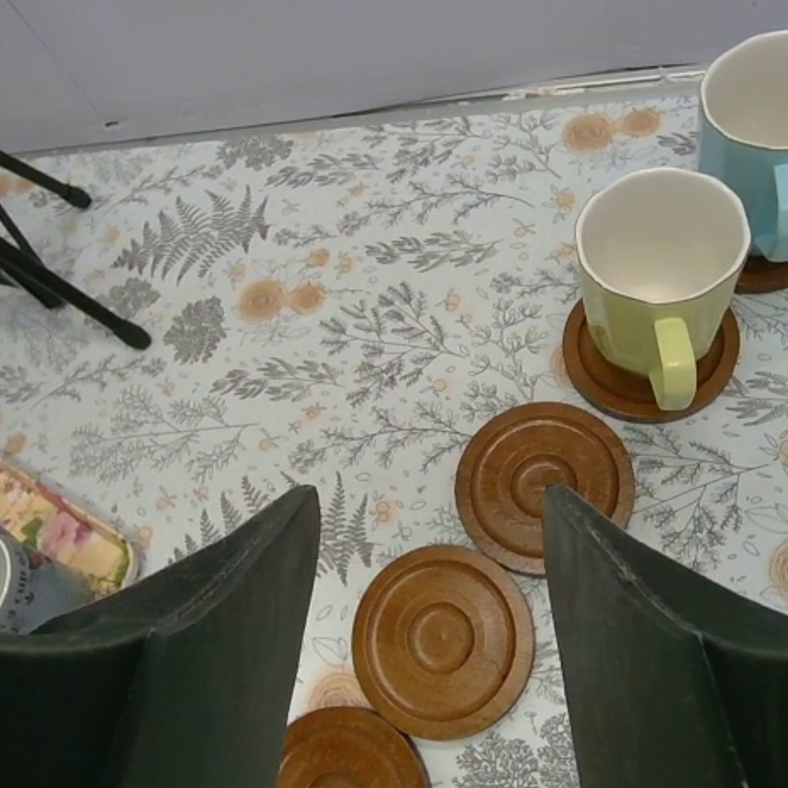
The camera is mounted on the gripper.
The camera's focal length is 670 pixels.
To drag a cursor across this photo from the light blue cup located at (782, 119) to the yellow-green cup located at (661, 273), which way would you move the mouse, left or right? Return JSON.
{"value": "left"}

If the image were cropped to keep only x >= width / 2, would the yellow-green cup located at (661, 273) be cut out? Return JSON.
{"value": "no"}

